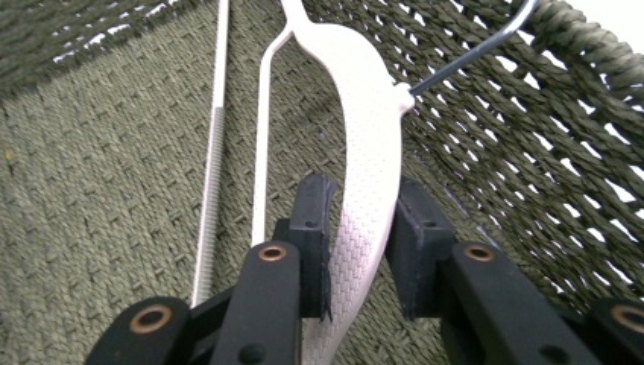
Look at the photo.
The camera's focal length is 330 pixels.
The spot at pixel x=231, y=178 is at a depth of 0.20 m.
The 3D distance between the spot at pixel x=231, y=178 and the spot at pixel x=535, y=122 comes to 0.16 m.
In this image, the depth of the spot at pixel x=242, y=283 is roughly 0.06 m.
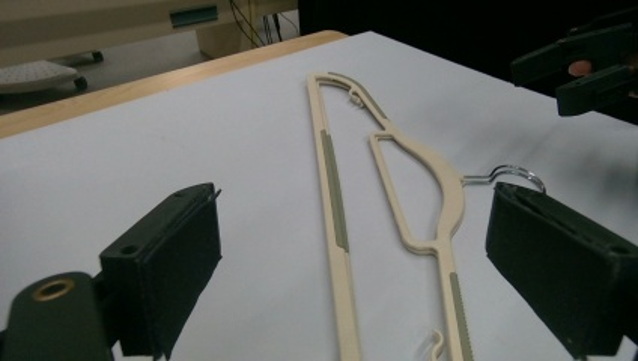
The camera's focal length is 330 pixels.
The spot at pixel x=182, y=47 is at a depth of 2.02 m.
The 3D distance between the spot at pixel x=89, y=59 and the spot at pixel x=286, y=38 comes to 1.11 m.
In this image, the depth of the spot at pixel x=89, y=59 is roughly 1.82 m.
